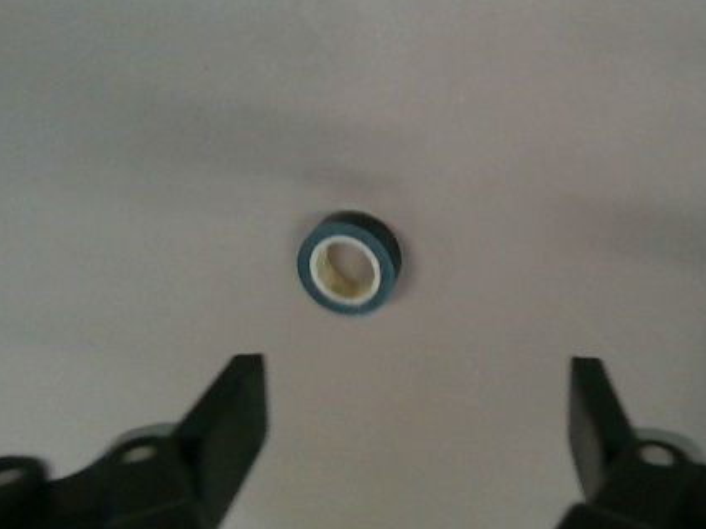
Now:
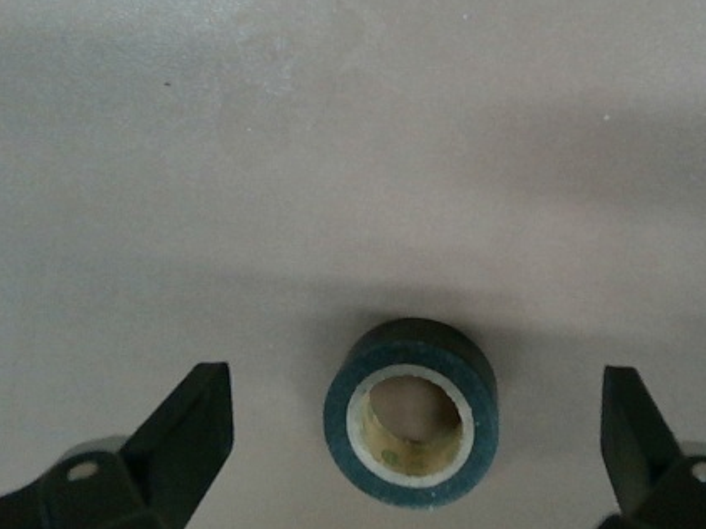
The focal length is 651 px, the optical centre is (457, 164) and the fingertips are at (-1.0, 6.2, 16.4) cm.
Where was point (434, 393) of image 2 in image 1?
[363, 252]
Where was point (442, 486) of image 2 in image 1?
[363, 304]
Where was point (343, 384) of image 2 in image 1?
[308, 243]
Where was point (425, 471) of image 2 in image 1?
[355, 296]
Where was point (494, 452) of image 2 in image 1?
[391, 287]
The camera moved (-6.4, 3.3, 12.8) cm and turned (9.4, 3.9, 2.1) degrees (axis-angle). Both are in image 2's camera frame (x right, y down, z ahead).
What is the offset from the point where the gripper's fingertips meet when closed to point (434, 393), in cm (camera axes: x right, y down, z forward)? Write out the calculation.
Same point in image 1: (363, 252)
Lens distortion: small
Without the rotation = (363, 252) rotated by (-9.4, -3.9, -2.1) degrees = (318, 371)
Disparity in x = 318 - 434 = -116 px
Pixels from centre = 318 - 457 = -139 px
Depth = (focal length · move right - pixels from centre · move ahead) / disparity = (651 · (-6.4) - (-139) · 12.8) / (-116) = (-4166.4 - (-1779.2)) / (-116) = -2387.2 / (-116) = 20.6 cm
Right of the camera = (x - centre x) · depth / focal length = (434 - 457) · 20.6 / 651 = -0.7 cm
Down from the camera = (y - centre y) · depth / focal length = (393 - 164) · 20.6 / 651 = 7.2 cm
From the fingertips = (right, down, depth) - fingertips = (-0.7, 7.2, 20.6) - (-1.0, 6.2, 16.4) = (0.3, 1.0, 4.2) cm
Would closing now pinch that exact spot? no
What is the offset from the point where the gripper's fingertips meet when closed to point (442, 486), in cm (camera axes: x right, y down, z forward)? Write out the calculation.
Same point in image 1: (363, 304)
Lens distortion: small
Without the rotation = (363, 304) rotated by (-9.4, -3.9, -2.1) degrees = (319, 428)
Disparity in x = 319 - 442 = -123 px
Pixels from centre = 319 - 457 = -138 px
Depth = (focal length · move right - pixels from centre · move ahead) / disparity = (651 · (-6.4) - (-138) · 12.8) / (-123) = (-4166.4 - (-1766.4)) / (-123) = -2400 / (-123) = 19.5 cm
Right of the camera = (x - centre x) · depth / focal length = (442 - 457) · 19.5 / 651 = -0.4 cm
Down from the camera = (y - centre y) · depth / focal length = (486 - 164) · 19.5 / 651 = 9.6 cm
From the fingertips = (right, down, depth) - fingertips = (-0.4, 9.6, 19.5) - (-1.0, 6.2, 16.4) = (0.6, 3.4, 3.1) cm
Would closing now pinch that exact spot? no
